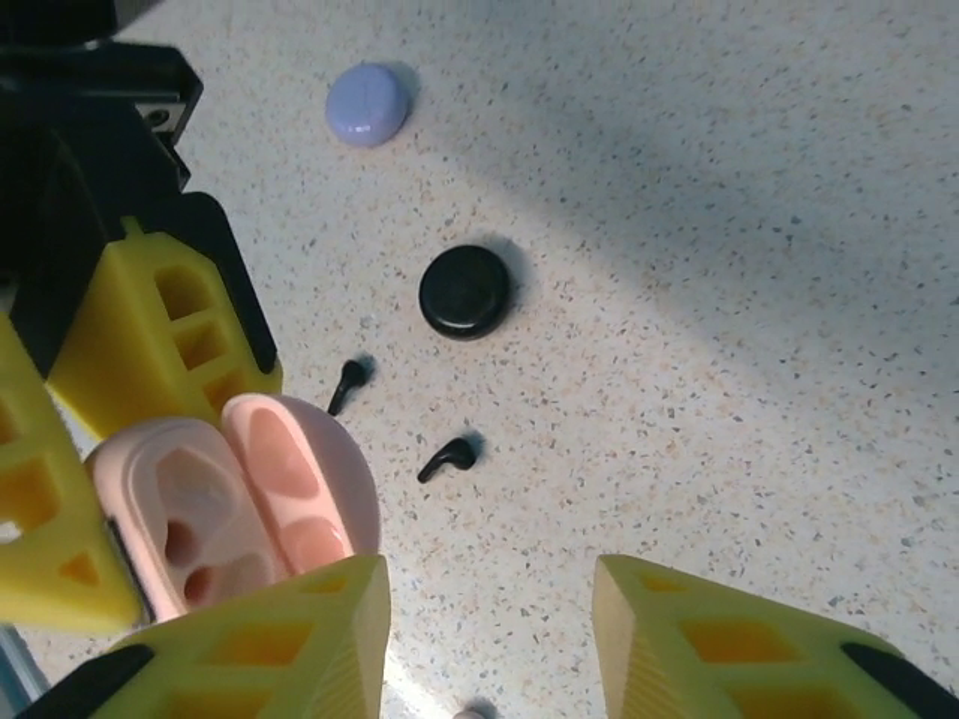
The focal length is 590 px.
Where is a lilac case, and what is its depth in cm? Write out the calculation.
Location: (370, 102)
Endpoints: (333, 131), (401, 79)
Apparent size = √((401 - 333)² + (131 - 79)²) = 86 px
Physical size ≈ 4.9 cm
Depth = focal length · physical size / apparent size = 590 · 4.9 / 86 = 33.6 cm
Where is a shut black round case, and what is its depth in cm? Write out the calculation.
Location: (466, 292)
Endpoints: (465, 244), (465, 339)
Apparent size = 339 - 244 = 95 px
Physical size ≈ 4.8 cm
Depth = focal length · physical size / apparent size = 590 · 4.8 / 95 = 29.8 cm
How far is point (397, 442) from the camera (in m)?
0.304
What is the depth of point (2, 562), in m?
0.084
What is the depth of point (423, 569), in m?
0.287
